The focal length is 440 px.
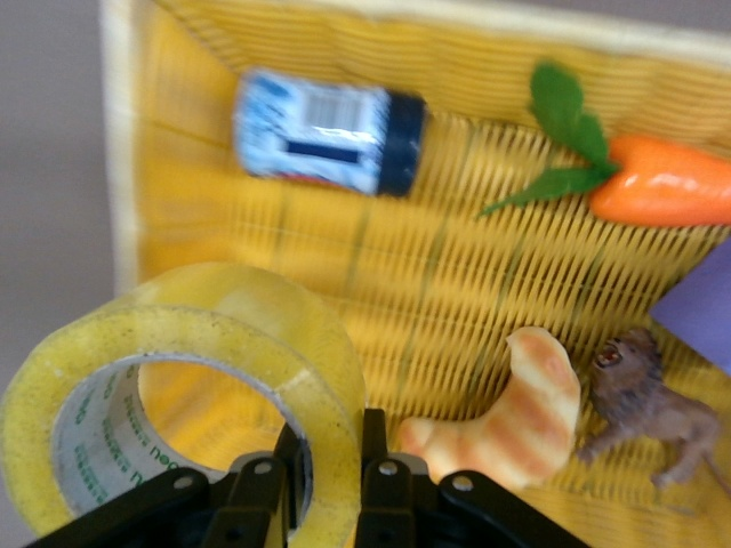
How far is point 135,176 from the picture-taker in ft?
0.616

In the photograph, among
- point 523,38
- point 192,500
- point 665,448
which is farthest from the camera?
point 665,448

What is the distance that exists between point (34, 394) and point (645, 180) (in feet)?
0.803

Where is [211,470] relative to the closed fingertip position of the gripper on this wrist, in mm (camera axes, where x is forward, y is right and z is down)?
(30, -58, 27)

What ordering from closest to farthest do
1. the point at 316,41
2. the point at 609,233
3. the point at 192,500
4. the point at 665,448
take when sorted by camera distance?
1. the point at 192,500
2. the point at 316,41
3. the point at 609,233
4. the point at 665,448

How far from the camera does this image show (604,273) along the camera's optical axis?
24.6cm

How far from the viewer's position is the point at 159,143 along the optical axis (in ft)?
0.634

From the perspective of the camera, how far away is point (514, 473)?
0.823 feet

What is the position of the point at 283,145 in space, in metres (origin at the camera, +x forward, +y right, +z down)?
(0.189, -0.036, -0.056)

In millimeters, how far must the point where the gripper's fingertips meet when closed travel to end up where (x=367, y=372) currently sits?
115

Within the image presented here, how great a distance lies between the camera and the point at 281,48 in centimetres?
19.0

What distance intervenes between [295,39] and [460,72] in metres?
0.071

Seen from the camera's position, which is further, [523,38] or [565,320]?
[565,320]

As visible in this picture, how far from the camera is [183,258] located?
9.03 inches

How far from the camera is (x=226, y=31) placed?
0.184 metres

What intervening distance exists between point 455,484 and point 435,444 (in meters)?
0.167

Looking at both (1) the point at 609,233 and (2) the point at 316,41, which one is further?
(1) the point at 609,233

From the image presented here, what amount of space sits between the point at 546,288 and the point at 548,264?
1.4cm

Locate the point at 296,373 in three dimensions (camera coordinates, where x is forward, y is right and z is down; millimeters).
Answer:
(126, -20, 28)

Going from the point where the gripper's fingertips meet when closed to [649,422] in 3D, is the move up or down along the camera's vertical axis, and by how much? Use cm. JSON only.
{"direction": "down", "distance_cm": 2.1}

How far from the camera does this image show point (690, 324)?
0.221m

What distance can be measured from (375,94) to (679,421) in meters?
0.239

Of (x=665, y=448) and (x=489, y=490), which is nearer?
(x=489, y=490)

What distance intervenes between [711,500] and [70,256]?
43.2 cm

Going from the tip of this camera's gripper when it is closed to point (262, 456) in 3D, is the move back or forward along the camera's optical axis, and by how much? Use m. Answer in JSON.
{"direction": "back", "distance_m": 0.038}

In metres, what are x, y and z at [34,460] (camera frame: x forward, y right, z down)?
(0.135, -0.103, 0.057)

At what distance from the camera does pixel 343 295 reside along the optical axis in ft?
0.864
